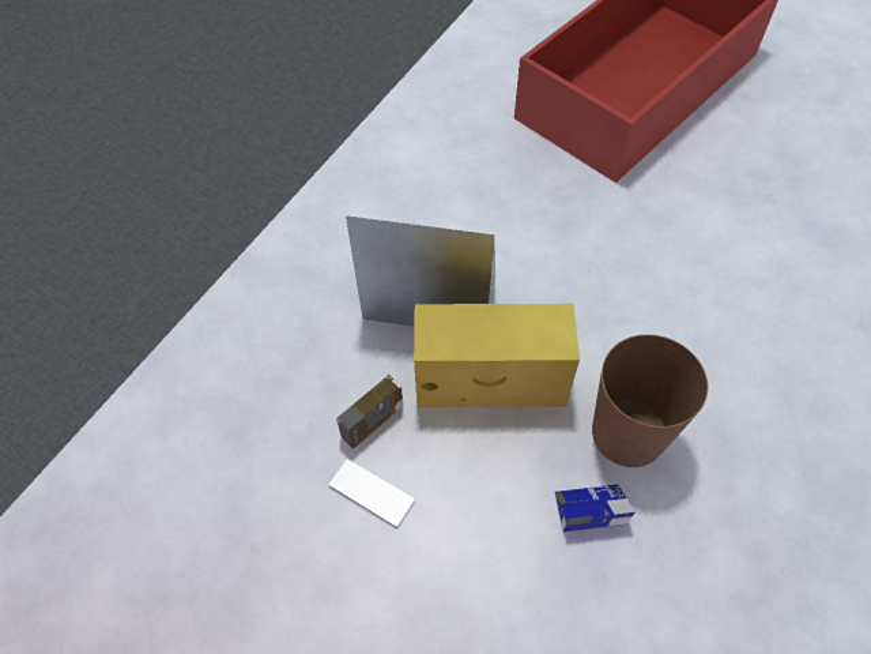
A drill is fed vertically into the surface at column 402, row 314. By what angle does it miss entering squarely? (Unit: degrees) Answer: 90
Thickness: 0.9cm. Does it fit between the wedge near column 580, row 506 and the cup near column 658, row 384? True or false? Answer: true
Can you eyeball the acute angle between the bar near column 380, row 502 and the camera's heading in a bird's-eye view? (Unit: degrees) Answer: 57
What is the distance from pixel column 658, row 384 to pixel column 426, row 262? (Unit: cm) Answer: 24.2
